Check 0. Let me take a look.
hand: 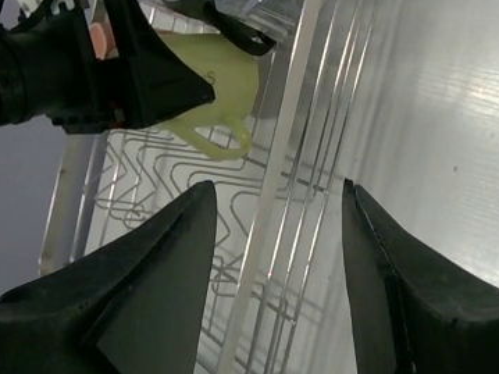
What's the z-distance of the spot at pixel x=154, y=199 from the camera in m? 0.65 meters, roughly.
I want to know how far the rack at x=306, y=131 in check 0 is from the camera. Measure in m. Maybe 0.48 meters.
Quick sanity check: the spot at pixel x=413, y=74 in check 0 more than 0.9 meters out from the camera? No.
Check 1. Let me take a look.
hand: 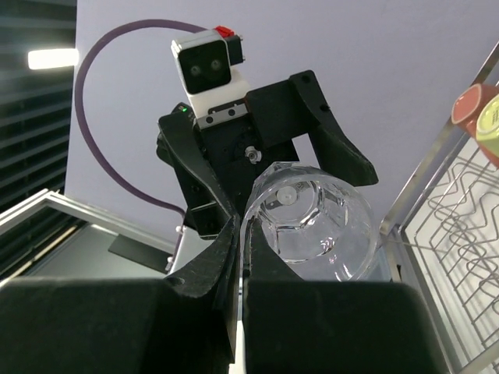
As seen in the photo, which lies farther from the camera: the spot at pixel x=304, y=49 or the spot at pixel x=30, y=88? Looks like the spot at pixel x=30, y=88.
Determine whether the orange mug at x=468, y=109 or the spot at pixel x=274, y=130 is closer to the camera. The spot at pixel x=274, y=130 is nearer the lens.
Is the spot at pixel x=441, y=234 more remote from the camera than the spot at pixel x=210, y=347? Yes.
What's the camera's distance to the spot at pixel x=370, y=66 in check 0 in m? About 0.43 meters.
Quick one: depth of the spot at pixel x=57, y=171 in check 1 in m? Looks like 3.05 meters.
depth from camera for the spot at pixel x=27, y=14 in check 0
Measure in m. It's 0.35 meters away.
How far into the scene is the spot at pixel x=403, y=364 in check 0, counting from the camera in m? 0.06 meters from the camera.
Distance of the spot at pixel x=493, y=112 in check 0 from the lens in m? It's roughly 0.35 meters from the lens.
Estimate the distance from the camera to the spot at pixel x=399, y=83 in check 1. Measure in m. It's about 0.60 meters away.
